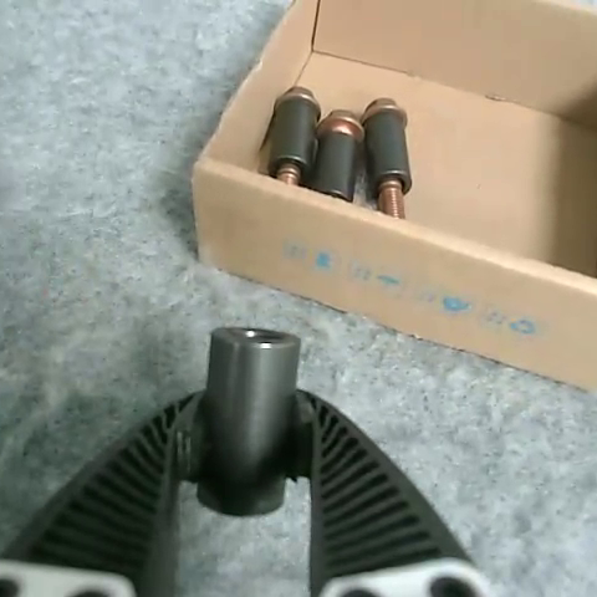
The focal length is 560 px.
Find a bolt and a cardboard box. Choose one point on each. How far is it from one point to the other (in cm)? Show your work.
Bolt: pixel (388, 168), depth ≈ 22.2 cm
Cardboard box: pixel (520, 261), depth ≈ 15.9 cm
Offset across the image ≈ 4.8 cm
Depth offset = 22.2 − 15.9 = 6.3 cm
Distance = √(offset across the image² + depth offset²) = √(4.8² + 6.3²) = 7.9 cm
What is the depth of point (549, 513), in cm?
17.2
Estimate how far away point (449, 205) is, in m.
0.237
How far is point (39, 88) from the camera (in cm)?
25.4
